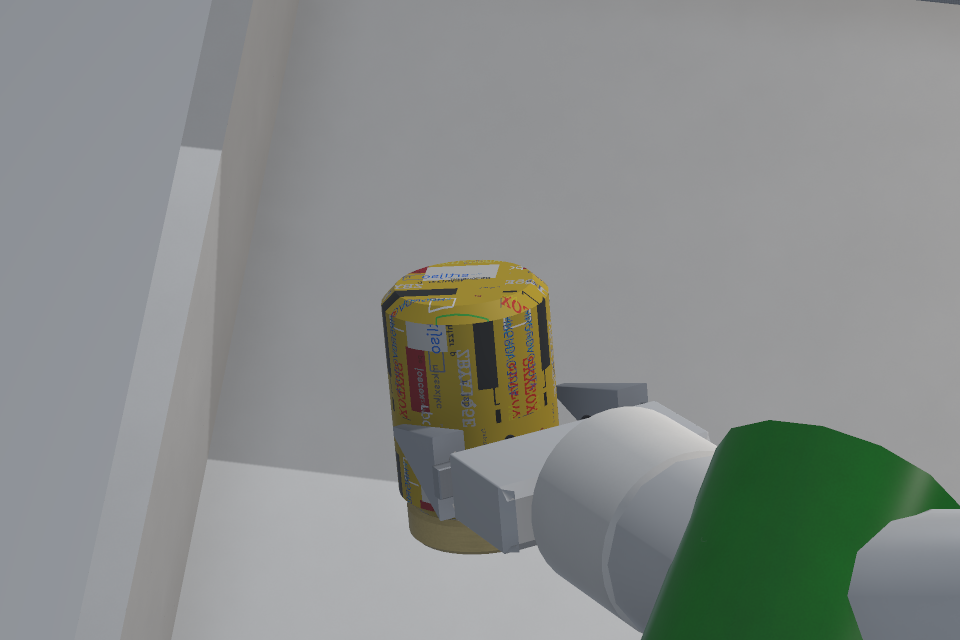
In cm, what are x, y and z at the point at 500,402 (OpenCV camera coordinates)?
(0.8, 3.3, 130.6)

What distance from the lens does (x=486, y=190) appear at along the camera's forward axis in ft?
5.486

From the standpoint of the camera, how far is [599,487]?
1183 mm

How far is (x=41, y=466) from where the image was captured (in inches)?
104.35

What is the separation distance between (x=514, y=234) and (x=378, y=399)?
0.380 ft

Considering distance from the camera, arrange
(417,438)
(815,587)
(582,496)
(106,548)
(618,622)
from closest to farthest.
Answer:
(815,587) → (582,496) → (417,438) → (106,548) → (618,622)

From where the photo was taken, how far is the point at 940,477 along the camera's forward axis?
159.1cm

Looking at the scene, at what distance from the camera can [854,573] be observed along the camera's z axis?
1086 millimetres

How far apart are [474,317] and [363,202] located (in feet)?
1.265

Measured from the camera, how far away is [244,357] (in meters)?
1.630

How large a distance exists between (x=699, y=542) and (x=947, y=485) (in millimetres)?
503

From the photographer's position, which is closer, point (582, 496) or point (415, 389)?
point (582, 496)

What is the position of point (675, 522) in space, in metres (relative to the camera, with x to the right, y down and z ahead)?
(0.069, 0.071, 1.142)

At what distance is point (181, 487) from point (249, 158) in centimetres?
18.5

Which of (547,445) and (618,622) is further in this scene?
(618,622)

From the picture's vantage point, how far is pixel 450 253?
5.431 feet

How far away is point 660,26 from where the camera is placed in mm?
1717
